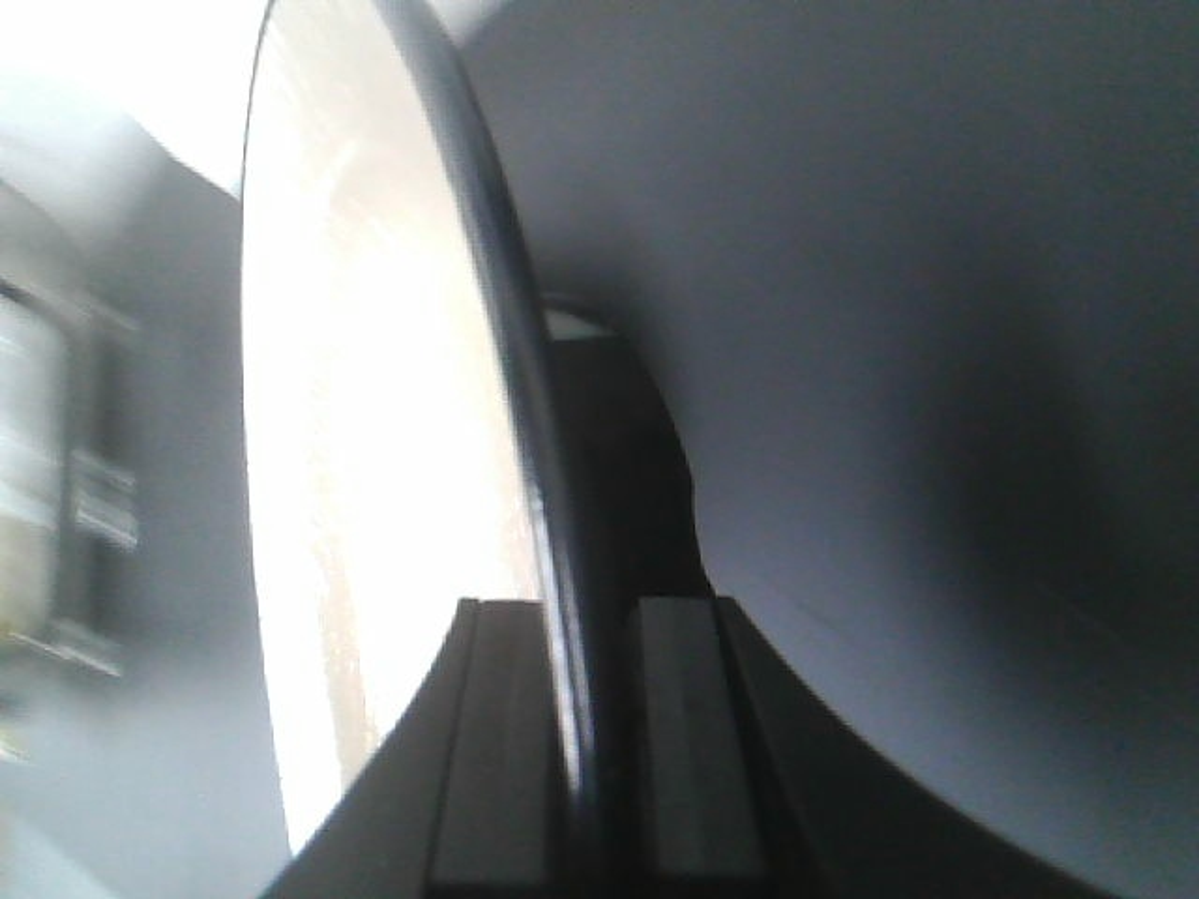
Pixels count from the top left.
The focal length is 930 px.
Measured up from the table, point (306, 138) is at 0.19 m.
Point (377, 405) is 0.15 m above the table.
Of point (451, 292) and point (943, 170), point (943, 170) is lower.
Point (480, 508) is 0.14 m above the table.
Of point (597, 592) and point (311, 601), point (597, 592) is higher.
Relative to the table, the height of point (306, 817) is 0.14 m.
